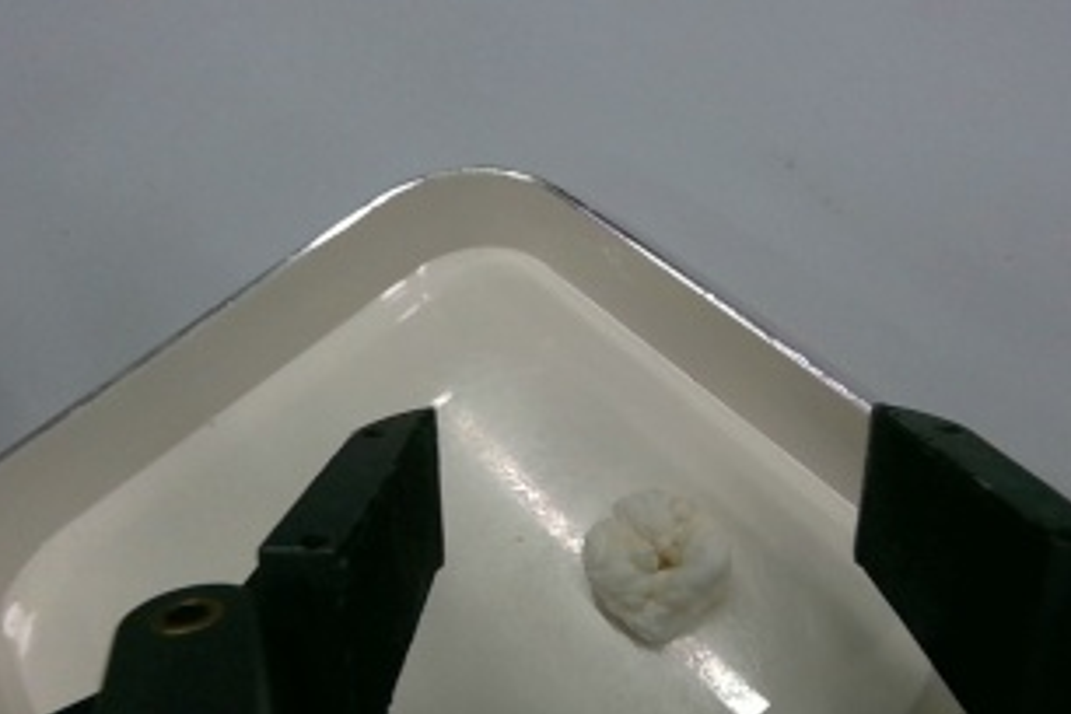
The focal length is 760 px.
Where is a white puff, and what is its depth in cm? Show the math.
Pixel: (656, 551)
Opposite edges: (608, 610), (702, 516)
Span in the image = sqrt((702 - 608)^2 + (610 - 516)^2) = 133 px
Physical span: about 2.1 cm
Depth = focal length * physical span / span in the image = 760 * 2.1 / 133 = 12.0 cm
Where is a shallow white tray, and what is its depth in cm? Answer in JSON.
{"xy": [470, 302], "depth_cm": 17.0}
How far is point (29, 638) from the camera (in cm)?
14.2
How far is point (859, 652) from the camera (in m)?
0.118
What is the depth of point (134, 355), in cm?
18.0
